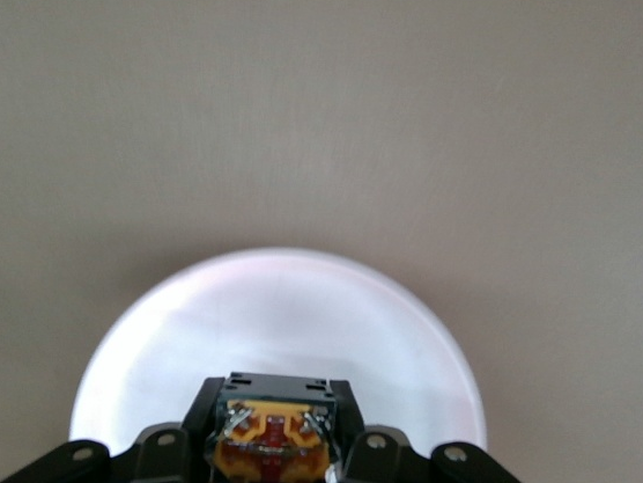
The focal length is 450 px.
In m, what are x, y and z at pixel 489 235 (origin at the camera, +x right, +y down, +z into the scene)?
(0.081, -0.003, 0.217)

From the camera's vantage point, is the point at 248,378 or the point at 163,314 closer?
the point at 248,378

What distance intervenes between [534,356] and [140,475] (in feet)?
0.626

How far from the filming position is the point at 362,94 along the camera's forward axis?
0.211 meters

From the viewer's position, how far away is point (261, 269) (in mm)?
203

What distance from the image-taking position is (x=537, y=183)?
21.7 cm

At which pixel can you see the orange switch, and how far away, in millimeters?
[272, 440], 125 millimeters

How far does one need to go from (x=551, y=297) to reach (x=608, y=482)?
3.98 inches

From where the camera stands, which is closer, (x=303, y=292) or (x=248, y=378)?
(x=248, y=378)

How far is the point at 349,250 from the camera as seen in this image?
215 millimetres

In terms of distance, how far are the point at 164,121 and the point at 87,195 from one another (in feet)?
0.168

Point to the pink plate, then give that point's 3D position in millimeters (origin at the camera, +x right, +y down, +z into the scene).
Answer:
(285,312), at (-17, 33, 209)

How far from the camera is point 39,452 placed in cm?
21.7

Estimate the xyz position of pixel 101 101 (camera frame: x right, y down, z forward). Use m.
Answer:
(-0.103, -0.066, 0.206)

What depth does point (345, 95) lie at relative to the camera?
210 millimetres

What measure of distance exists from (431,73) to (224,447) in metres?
0.180

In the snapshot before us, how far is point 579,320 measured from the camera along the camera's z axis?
222 mm

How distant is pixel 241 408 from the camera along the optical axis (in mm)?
129

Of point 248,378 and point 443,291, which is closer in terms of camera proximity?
point 248,378
